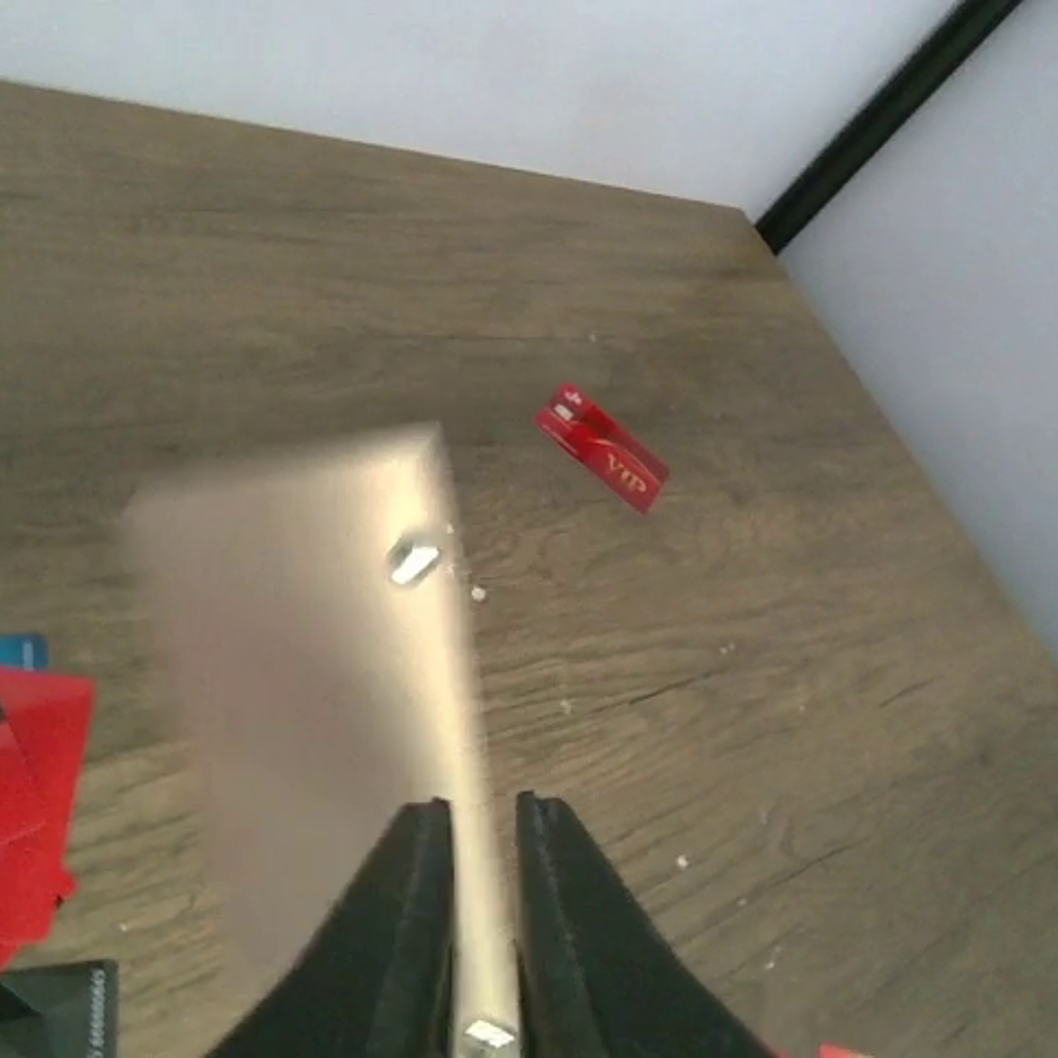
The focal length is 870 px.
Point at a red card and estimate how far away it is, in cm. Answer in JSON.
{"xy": [576, 424], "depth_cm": 51.6}
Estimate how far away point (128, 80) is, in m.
0.473
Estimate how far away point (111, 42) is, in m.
0.452
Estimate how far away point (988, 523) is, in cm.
72.5
